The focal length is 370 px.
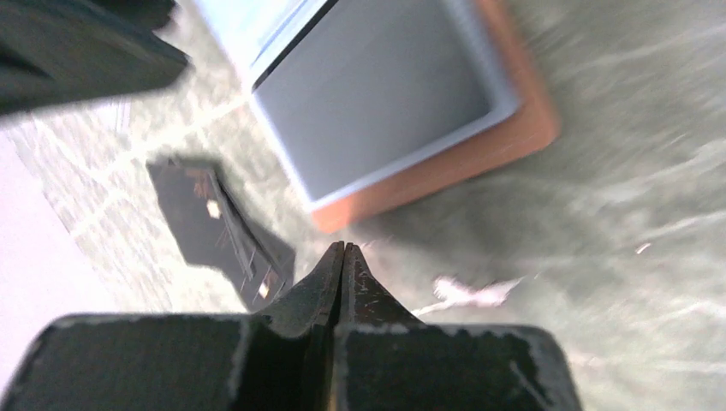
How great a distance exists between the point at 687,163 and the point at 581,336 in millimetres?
61

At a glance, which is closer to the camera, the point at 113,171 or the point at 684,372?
the point at 684,372

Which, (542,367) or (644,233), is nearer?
(542,367)

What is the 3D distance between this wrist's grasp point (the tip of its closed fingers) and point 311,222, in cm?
3.7

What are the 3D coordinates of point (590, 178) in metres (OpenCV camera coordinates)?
(0.061, -0.008, 0.098)

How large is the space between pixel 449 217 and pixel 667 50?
0.072 meters

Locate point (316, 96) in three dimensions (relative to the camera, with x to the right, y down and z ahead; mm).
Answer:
(-16, -40, 132)

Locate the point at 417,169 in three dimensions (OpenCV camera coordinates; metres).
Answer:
(0.018, -0.012, 0.122)

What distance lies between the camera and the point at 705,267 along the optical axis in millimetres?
90

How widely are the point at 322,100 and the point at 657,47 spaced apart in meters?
0.094

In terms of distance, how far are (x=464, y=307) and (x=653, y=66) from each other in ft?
0.315

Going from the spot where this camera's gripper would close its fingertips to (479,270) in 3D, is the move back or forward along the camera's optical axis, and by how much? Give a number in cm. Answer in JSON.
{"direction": "back", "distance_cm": 1.8}

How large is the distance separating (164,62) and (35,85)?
3.4 cm

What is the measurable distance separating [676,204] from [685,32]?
0.039 m

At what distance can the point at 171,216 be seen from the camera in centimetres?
26.1

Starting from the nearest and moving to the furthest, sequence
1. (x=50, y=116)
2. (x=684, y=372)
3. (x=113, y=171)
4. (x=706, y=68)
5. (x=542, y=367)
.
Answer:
(x=542, y=367) → (x=706, y=68) → (x=684, y=372) → (x=113, y=171) → (x=50, y=116)

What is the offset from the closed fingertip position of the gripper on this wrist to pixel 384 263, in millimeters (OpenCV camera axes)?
(16, 6, 10)

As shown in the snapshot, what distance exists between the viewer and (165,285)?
36.7 centimetres

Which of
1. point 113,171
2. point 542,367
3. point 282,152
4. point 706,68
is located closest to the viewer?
point 542,367

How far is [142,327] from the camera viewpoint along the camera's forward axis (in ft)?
0.108

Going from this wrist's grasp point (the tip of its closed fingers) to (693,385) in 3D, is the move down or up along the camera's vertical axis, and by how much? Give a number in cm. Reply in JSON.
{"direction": "down", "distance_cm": 3.2}

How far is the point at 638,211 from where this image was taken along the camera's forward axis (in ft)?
0.308

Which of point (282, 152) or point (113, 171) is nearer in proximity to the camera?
point (282, 152)

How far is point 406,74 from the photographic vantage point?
109mm

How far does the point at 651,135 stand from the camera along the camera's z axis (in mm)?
86

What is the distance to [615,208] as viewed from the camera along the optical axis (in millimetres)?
97

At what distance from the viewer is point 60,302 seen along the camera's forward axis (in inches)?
20.50
